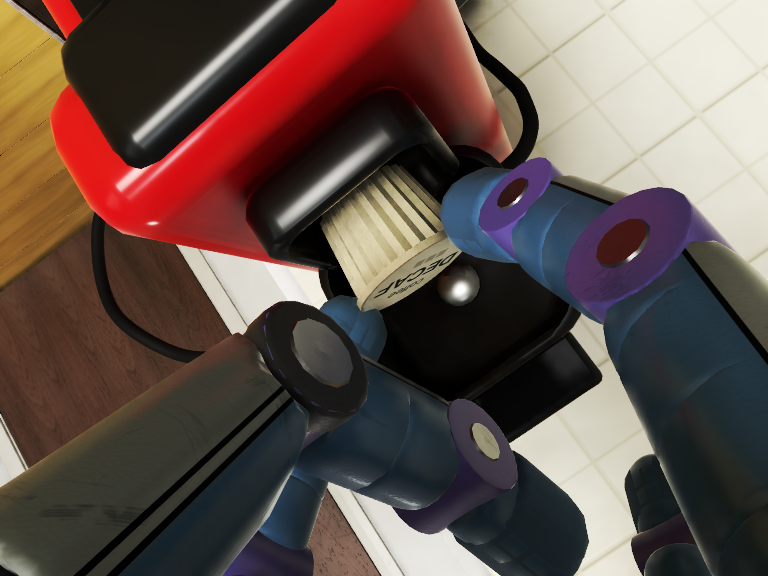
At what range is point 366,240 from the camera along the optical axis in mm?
166

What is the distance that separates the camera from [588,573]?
1.375ft

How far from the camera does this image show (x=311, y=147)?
0.16 m

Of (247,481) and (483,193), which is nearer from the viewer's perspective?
(247,481)

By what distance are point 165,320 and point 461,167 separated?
1.94 metres

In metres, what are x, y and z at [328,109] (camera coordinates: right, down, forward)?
(-0.013, -0.043, 0.156)

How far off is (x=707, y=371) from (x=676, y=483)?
0.01 m

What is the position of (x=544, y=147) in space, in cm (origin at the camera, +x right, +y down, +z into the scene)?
(11.5, -10.1, 46.3)

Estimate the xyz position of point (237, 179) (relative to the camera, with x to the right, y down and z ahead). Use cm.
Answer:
(-3.6, -2.7, 15.9)

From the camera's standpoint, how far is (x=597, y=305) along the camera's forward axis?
0.304 feet

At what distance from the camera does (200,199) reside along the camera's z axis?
0.514 ft

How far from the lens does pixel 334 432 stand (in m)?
0.10

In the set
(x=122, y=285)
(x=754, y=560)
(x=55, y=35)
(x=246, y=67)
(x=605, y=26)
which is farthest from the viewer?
(x=122, y=285)

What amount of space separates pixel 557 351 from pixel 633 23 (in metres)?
0.34

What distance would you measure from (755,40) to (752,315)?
0.47 m

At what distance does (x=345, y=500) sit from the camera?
1.83 m

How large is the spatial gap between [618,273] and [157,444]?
0.214ft

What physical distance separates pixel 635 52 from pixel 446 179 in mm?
337

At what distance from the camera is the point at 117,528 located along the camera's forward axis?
0.199ft

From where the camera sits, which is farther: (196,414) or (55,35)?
(55,35)

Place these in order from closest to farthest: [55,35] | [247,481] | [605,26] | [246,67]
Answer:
[247,481]
[246,67]
[55,35]
[605,26]

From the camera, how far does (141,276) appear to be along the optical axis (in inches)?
80.98

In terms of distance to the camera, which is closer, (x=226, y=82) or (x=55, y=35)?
(x=226, y=82)
